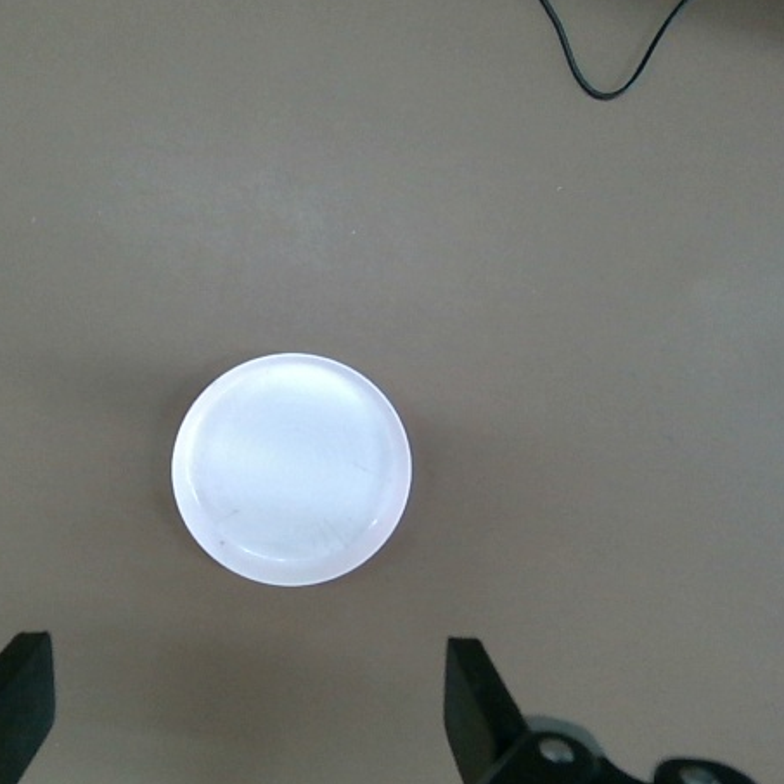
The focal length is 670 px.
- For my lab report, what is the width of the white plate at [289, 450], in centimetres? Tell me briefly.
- The estimated width of the white plate at [289, 450] is 18.5cm.
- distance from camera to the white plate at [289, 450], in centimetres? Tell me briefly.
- Measured from the camera, the white plate at [289, 450] is 53.0cm away.
